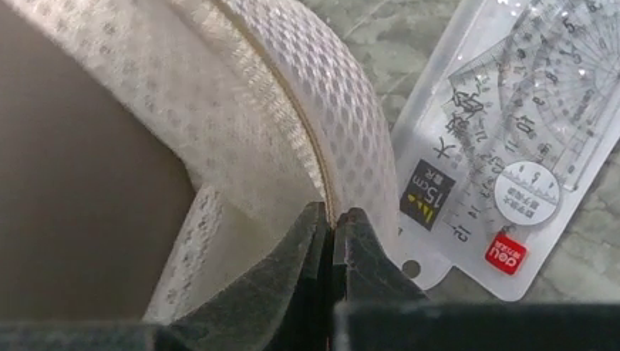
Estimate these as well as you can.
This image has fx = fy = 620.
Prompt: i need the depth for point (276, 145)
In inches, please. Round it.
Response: Around 6 in.

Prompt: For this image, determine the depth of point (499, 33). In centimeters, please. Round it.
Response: Its depth is about 24 cm.

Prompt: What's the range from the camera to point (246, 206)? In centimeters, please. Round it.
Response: I'd estimate 15 cm.

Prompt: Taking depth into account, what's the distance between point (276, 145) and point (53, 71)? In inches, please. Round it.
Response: I get 2 in.

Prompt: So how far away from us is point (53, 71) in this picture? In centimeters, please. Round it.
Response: Around 13 cm.

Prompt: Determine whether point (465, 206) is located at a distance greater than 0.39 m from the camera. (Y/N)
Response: N

